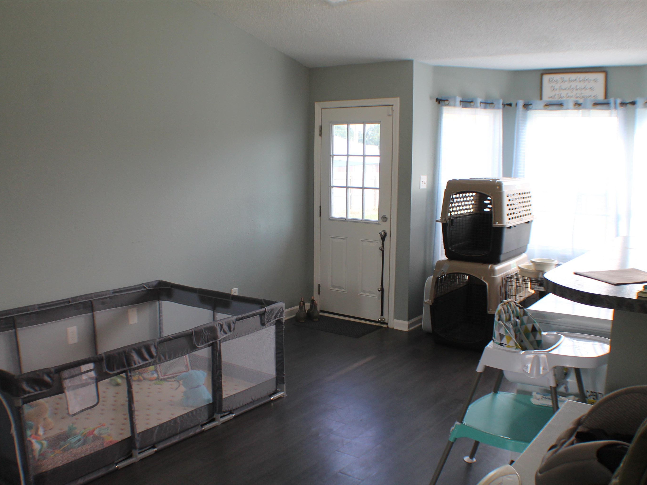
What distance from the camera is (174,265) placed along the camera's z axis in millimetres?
3500

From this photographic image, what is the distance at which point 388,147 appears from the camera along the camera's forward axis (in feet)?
14.1

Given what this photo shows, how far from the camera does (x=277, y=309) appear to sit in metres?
2.90

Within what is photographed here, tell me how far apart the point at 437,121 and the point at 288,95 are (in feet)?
4.44

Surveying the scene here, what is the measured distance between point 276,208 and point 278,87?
1.04 metres

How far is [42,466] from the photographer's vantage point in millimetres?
2053

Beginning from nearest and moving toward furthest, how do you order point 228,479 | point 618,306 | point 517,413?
point 618,306
point 517,413
point 228,479

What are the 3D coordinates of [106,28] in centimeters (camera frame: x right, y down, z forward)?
(-129, -127, 296)

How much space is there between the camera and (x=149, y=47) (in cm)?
322

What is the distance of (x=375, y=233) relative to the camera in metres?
4.44

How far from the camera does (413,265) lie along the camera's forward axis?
4333 mm

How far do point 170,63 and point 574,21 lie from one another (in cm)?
267

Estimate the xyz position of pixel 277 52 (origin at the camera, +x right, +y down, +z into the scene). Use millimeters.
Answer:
(-393, -1624, 4210)

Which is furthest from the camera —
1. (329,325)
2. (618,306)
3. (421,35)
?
(329,325)

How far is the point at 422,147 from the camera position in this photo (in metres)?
4.28

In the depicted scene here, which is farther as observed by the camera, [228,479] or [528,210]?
[528,210]

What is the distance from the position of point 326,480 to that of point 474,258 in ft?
7.02

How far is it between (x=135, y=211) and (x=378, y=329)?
2.27 meters

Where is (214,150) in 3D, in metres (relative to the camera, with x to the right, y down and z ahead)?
(-0.82, -0.69, 3.73)

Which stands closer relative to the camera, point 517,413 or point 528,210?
point 517,413

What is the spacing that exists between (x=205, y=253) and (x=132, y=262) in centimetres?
61

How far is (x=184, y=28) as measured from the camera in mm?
3416

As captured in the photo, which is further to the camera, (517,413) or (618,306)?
(517,413)
